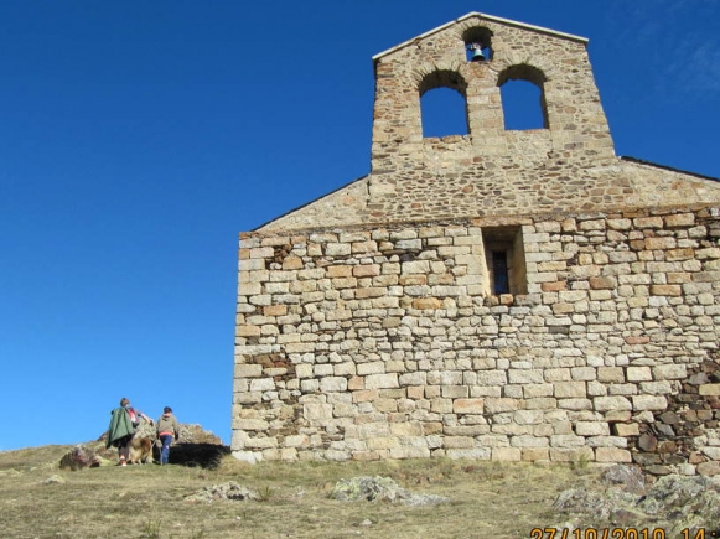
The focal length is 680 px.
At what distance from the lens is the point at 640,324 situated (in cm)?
1068

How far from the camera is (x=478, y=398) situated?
1048 cm

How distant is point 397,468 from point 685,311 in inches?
202

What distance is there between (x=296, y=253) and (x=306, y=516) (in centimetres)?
535

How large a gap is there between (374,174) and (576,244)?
3.75 metres

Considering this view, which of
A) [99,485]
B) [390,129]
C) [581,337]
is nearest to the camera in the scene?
[99,485]

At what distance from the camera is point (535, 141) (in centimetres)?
1247

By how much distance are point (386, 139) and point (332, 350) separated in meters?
4.19

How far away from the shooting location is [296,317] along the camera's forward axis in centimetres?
1140

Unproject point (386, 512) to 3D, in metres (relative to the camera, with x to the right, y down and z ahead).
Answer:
(0.29, 2.74, 7.63)

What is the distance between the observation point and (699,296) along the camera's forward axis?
1075 centimetres

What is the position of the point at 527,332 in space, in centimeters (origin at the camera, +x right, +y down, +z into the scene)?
(265, 100, 1082)

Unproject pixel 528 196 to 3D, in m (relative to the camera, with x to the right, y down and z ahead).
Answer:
(2.93, -1.27, 11.97)

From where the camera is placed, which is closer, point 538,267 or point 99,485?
point 99,485

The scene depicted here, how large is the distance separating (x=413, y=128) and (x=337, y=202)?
205cm

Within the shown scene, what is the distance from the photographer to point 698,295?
10.8 metres

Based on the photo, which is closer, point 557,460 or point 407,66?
point 557,460

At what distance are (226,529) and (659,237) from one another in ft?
27.2

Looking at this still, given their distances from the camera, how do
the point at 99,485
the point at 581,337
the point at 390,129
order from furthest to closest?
1. the point at 390,129
2. the point at 581,337
3. the point at 99,485

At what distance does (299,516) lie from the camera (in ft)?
24.6

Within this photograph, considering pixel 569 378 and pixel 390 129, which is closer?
pixel 569 378

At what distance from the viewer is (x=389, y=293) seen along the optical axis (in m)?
11.4

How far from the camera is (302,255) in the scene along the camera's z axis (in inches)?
466
